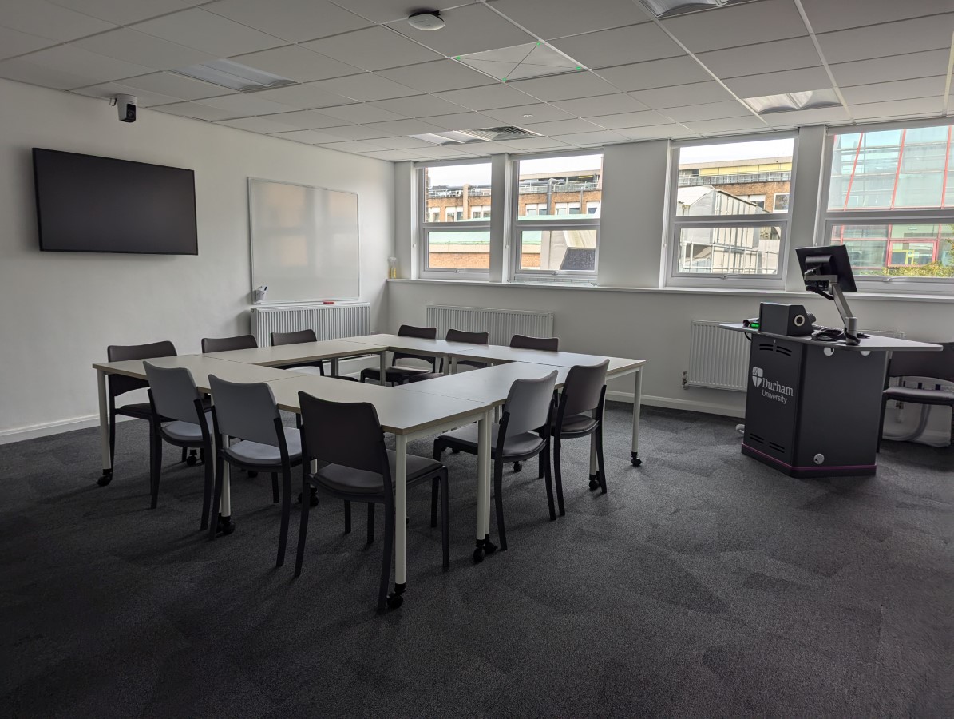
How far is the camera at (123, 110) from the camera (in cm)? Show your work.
Edges: (124, 94), (124, 122)
Actual span ≈ 21.2 cm
Apparent span = 122 − 94 = 28 px
Focal length ≈ 660 px
Depth = focal length × actual span ÷ apparent span = 660 × 21.2 ÷ 28 = 499.7 cm
